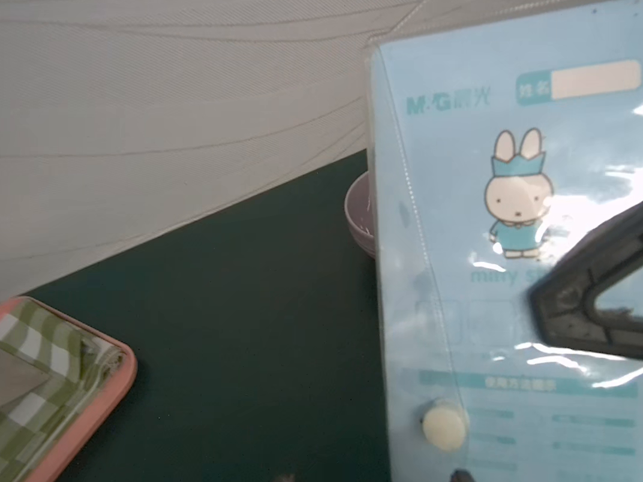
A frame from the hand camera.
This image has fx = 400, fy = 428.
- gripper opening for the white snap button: 0.014 metres
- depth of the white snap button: 0.120 metres
